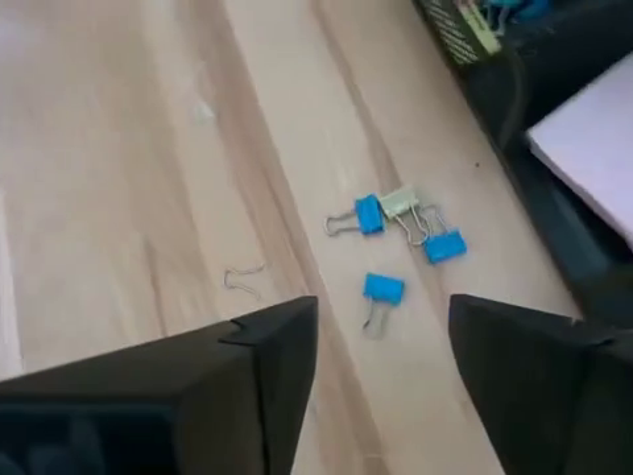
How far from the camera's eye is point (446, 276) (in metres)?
0.17

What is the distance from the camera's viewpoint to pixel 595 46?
15.2 centimetres

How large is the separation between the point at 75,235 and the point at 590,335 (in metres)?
0.22

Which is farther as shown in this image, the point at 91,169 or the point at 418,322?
the point at 91,169

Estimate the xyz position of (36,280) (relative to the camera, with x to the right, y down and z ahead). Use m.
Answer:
(-0.132, 0.020, 0.208)

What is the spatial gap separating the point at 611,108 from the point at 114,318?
0.22m

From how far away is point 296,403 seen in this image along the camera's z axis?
8.1 centimetres

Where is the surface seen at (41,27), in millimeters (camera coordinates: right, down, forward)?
(-160, -123, 257)

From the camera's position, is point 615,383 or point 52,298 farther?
point 52,298

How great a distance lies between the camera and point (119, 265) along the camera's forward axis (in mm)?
201

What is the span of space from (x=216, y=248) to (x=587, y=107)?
16.3cm

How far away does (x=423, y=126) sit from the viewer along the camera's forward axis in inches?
7.43

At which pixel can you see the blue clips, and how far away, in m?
(369, 215), 0.179 m

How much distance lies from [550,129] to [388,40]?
9.0 cm

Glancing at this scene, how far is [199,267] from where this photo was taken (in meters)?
0.19

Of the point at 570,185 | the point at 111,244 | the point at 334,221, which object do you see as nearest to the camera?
the point at 570,185

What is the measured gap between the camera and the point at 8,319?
20.6cm

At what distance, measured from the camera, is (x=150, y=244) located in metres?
0.20
